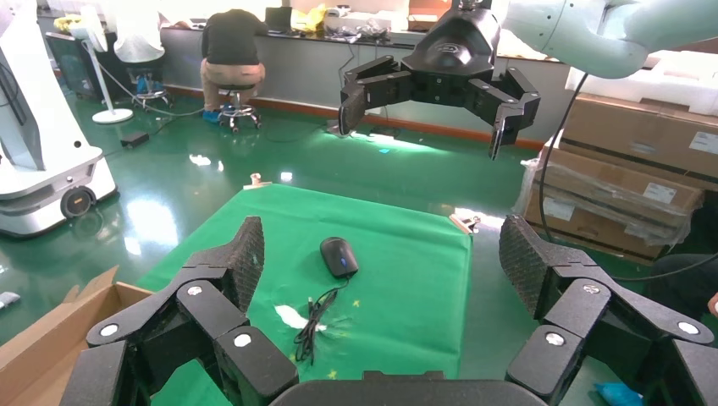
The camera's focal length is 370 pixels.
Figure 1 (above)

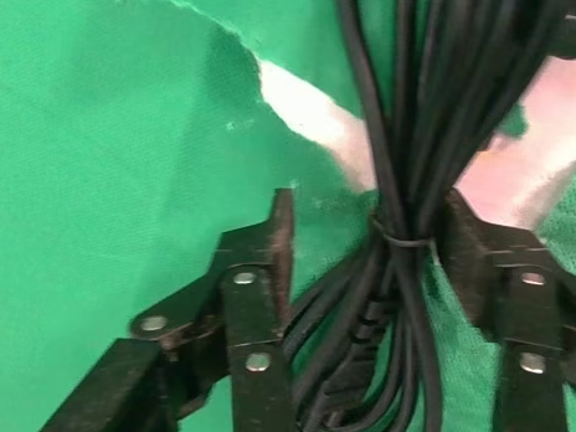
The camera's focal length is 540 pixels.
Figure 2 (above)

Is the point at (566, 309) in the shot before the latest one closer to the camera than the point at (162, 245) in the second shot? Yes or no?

yes

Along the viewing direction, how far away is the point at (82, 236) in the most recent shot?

229 mm

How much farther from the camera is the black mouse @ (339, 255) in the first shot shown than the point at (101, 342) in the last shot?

450 mm

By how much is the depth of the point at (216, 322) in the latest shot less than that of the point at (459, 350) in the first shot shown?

457 mm

